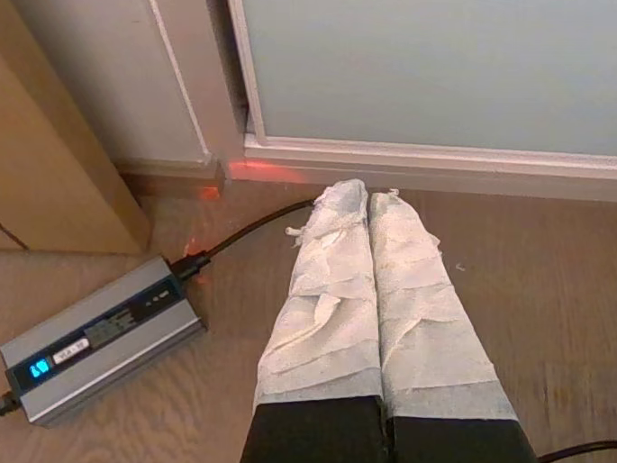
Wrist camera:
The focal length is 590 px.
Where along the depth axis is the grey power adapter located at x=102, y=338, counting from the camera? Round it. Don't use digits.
Sixty-seven centimetres.
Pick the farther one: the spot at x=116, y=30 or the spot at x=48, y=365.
The spot at x=48, y=365.
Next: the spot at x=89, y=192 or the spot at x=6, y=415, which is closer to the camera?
The spot at x=89, y=192.
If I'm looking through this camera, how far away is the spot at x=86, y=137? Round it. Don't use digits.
Fifty-five centimetres.
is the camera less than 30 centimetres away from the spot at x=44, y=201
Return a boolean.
False
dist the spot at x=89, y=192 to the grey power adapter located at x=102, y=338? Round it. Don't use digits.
Eighteen centimetres.
